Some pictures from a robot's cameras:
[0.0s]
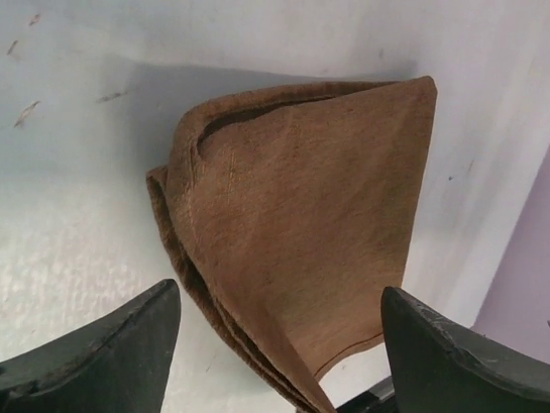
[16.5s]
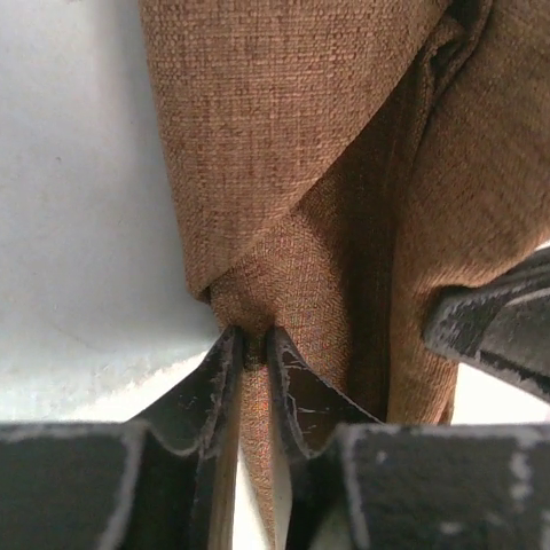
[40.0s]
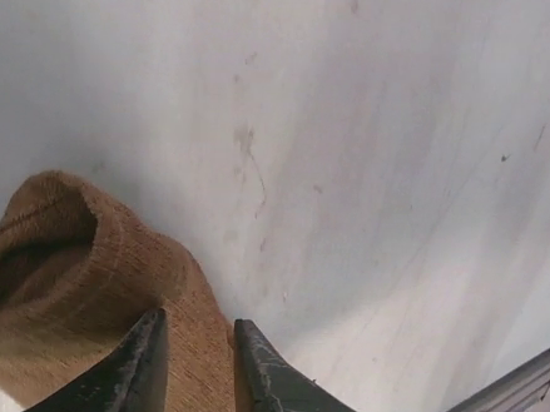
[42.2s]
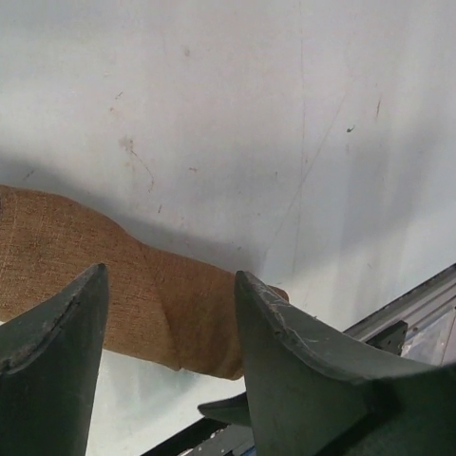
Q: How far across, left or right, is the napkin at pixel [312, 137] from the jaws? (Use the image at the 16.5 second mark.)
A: right by 1.3 centimeters
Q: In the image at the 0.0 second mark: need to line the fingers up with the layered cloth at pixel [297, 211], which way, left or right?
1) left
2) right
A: 2
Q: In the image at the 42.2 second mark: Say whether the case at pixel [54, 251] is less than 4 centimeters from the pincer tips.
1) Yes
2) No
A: 2
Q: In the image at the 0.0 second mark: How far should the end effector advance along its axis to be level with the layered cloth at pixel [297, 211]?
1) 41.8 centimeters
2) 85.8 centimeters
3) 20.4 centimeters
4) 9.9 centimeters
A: 4
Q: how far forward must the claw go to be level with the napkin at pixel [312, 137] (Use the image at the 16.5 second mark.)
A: 1.3 centimeters
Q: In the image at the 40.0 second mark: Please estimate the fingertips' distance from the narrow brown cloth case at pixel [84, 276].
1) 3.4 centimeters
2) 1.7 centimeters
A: 1
